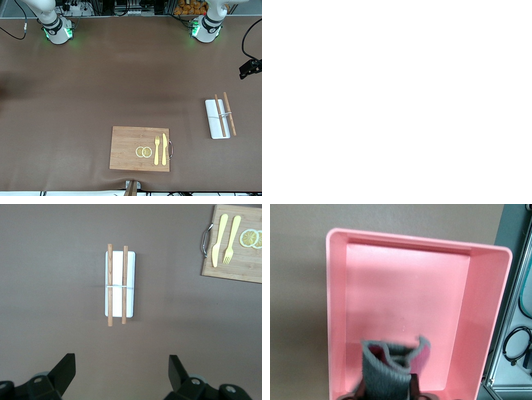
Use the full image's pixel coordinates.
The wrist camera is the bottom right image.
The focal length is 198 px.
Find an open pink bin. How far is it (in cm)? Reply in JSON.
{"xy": [463, 316], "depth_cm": 38.1}
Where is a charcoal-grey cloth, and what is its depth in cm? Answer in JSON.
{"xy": [385, 382], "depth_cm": 12.7}
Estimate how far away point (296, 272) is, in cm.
32.4
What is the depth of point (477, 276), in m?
0.34
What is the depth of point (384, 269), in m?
0.34
